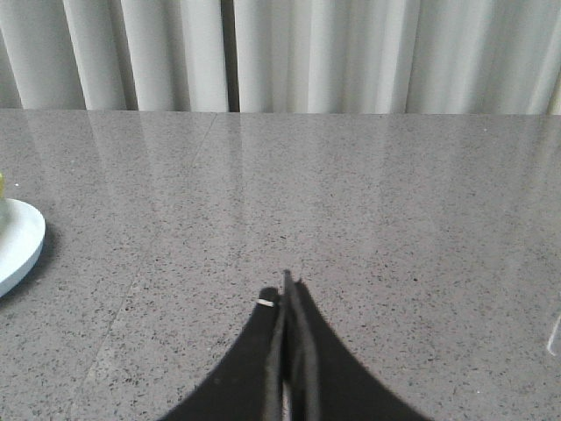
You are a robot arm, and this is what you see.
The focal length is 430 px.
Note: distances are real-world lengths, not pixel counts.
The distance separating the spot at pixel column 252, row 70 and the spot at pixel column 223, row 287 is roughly 45.2 cm.
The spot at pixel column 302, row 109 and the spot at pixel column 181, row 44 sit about 22.6 cm from each other.
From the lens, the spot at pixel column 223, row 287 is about 35.7 cm away.
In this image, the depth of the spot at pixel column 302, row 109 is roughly 74.0 cm.
